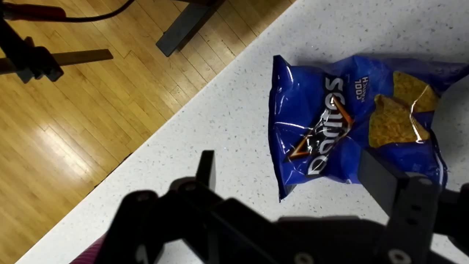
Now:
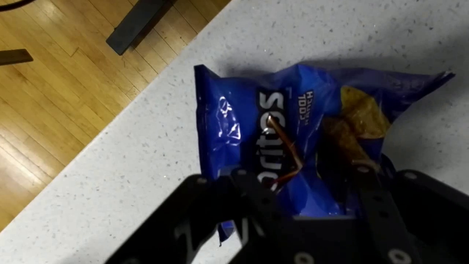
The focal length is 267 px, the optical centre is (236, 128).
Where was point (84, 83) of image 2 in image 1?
[134, 81]
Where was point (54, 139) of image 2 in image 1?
[106, 132]
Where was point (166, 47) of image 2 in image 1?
[208, 50]
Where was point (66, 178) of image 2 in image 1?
[148, 147]
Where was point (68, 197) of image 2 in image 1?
[148, 162]
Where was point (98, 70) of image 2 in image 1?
[146, 70]
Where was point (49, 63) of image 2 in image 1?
[105, 63]
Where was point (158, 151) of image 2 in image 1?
[221, 126]
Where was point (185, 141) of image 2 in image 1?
[243, 119]
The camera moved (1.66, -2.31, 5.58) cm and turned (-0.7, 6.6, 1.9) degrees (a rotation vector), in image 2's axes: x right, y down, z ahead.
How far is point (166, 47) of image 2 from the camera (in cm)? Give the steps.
Match in image 1: (208, 50)
Lens distortion: small
Without the rotation = (208, 50) rotated by (0.7, -6.6, -1.9) degrees = (174, 46)
Parallax in x = 174 - 166 = 8 px, too small to triangulate
Depth ~ 107.8 cm
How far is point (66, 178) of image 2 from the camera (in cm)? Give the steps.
Match in image 1: (148, 147)
Lens distortion: small
Without the rotation = (148, 147) rotated by (0.7, -6.6, -1.9) degrees = (113, 148)
Parallax in x = 113 - 66 = 47 px
Pixels from centre = 113 - 236 = -123 px
Depth = (focal length * move right - pixels from centre * move ahead) / parallax = (267 * 1.66 - (-123) * 5.58) / 47 = (443.22 - (-686.34)) / 47 = 1129.56 / 47 = 24.0 cm
